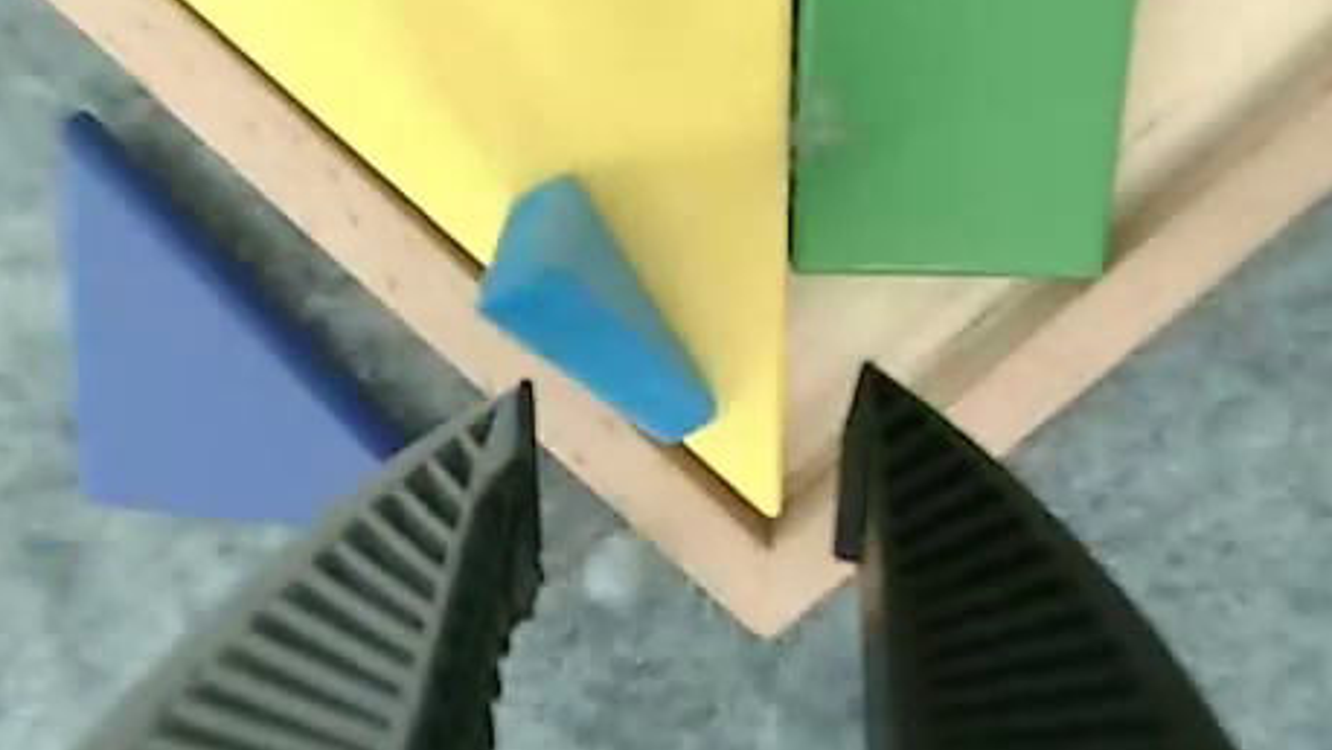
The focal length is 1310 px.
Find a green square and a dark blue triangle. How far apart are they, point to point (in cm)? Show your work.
Green square: at (961, 111), depth ~ 14.5 cm
Dark blue triangle: at (175, 350), depth ~ 15.5 cm
Gap in the image plane ~ 9.4 cm
Depth gap = 15.5 - 14.5 = 1.0 cm
Total distance = sqrt(gap in the image plane**2 + depth gap**2) = sqrt(9.4**2 + 1.0**2) = 9.5 cm
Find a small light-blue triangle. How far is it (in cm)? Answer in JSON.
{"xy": [591, 306], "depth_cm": 13.6}
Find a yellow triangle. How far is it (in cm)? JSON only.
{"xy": [539, 59], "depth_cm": 14.3}
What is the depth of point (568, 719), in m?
0.182
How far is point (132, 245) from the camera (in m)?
0.151
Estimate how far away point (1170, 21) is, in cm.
14.8
